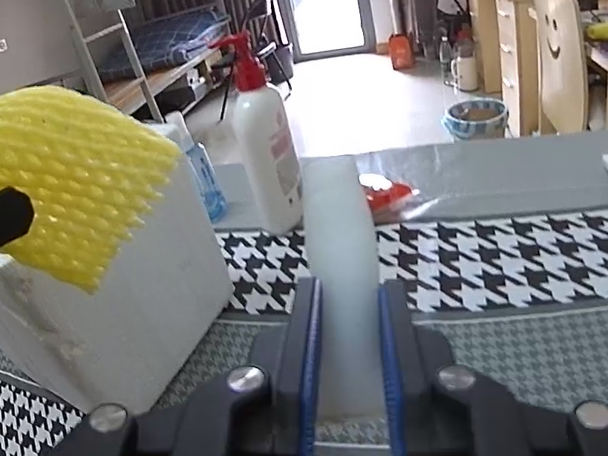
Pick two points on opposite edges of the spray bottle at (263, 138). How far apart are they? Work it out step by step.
Physical span ≈ 20.0 cm
Opposite edges: (237, 33), (287, 230)
Span in pixels = √((287 - 237)² + (230 - 33)²) = 203 px
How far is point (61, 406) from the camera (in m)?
0.28
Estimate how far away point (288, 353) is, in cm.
8.8
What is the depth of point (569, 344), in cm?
27.8
